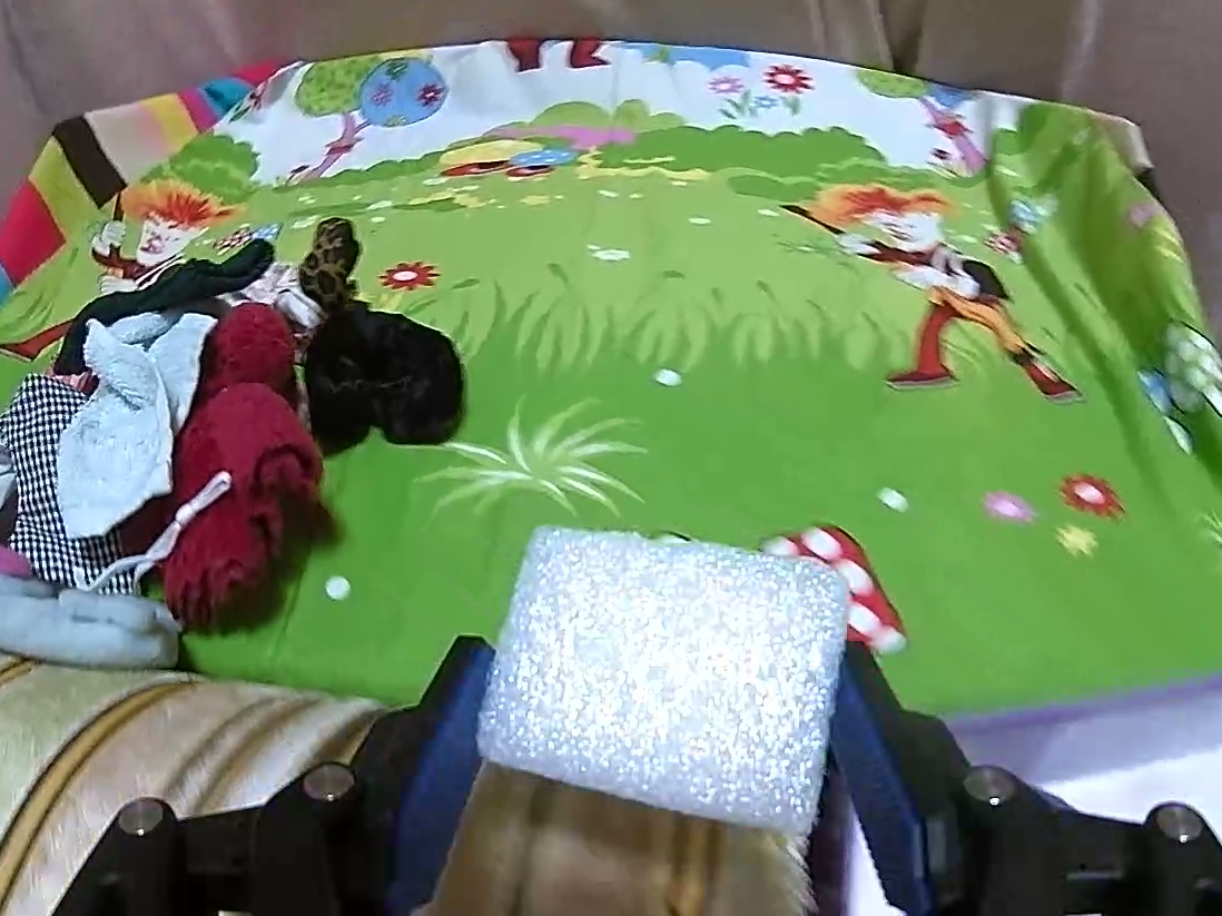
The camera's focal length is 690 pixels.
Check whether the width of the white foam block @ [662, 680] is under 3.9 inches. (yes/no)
Yes

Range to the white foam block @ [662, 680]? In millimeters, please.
106 millimeters

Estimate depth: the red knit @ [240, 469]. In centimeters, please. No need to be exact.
20 centimeters

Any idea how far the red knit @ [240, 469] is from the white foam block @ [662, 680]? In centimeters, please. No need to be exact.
18 centimeters

